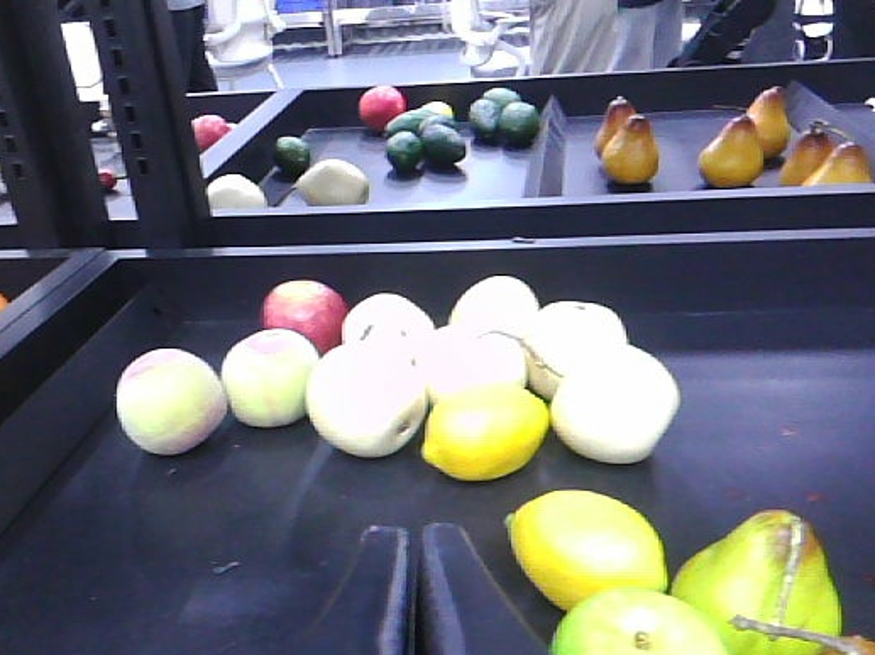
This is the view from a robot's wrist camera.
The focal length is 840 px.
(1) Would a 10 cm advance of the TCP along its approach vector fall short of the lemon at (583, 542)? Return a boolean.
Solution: true
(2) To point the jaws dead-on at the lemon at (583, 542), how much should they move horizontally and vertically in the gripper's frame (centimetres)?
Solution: Move the gripper 9.4 cm right and 16.4 cm down.
